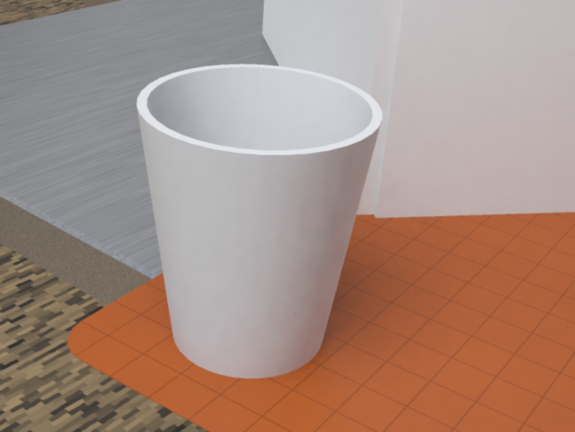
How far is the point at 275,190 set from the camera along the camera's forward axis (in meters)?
0.26

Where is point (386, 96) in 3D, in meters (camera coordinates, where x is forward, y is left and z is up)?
(0.381, -0.042, 0.051)

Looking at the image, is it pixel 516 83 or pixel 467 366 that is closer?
pixel 467 366

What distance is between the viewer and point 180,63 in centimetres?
57.5

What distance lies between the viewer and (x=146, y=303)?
33.3 cm

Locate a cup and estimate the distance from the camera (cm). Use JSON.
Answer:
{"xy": [254, 207], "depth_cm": 25.8}

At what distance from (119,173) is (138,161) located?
16 millimetres

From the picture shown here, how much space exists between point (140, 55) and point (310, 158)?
358mm

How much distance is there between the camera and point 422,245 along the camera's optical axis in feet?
1.26

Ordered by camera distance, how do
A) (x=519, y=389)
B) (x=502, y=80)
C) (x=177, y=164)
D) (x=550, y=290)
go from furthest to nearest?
(x=502, y=80), (x=550, y=290), (x=519, y=389), (x=177, y=164)

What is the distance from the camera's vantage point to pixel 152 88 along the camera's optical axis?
0.942 ft

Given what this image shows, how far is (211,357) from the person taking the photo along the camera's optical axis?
11.65 inches

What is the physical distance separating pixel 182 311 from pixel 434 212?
0.16 m

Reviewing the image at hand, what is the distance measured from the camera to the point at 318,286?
0.938ft

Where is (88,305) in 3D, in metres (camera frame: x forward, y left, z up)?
(1.875, 0.417, -0.187)

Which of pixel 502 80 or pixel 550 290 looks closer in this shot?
pixel 550 290

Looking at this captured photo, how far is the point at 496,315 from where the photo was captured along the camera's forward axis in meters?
0.34

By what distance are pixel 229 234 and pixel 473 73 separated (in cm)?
16.3
